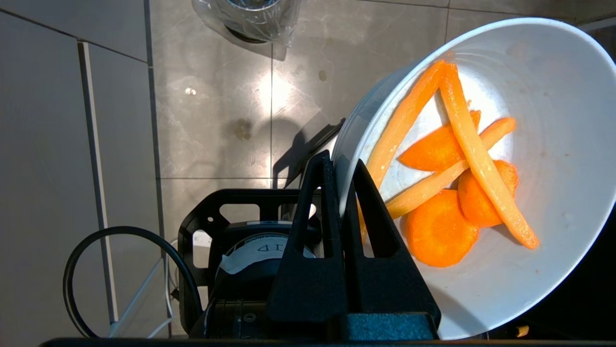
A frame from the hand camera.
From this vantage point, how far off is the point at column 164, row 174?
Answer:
41.5 in or so.
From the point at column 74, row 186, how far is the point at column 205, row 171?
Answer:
Around 21.2 in, point to point.
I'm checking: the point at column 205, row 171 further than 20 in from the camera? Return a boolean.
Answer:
true
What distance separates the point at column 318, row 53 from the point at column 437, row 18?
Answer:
roughly 16.9 in
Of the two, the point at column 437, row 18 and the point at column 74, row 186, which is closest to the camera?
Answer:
the point at column 74, row 186
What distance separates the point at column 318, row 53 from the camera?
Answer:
It's roughly 40.9 in from the lens.
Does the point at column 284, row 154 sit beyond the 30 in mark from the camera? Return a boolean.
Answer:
true
